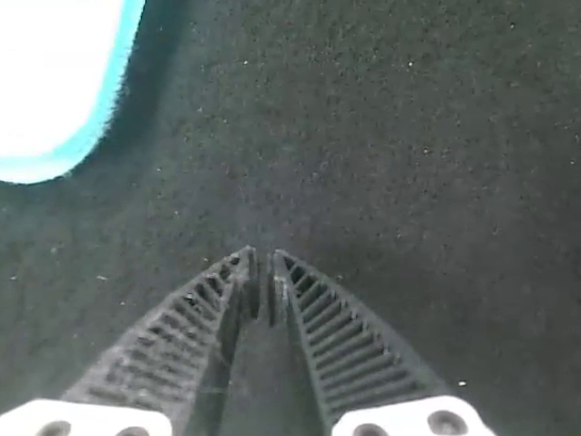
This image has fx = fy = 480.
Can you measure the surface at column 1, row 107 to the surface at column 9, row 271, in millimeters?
approx. 57mm
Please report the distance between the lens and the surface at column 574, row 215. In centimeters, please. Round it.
approx. 16cm
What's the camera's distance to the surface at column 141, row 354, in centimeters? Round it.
approx. 9cm
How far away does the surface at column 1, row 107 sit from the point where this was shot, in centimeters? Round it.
approx. 16cm
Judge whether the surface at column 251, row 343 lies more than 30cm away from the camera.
no
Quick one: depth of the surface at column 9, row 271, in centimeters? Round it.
approx. 15cm
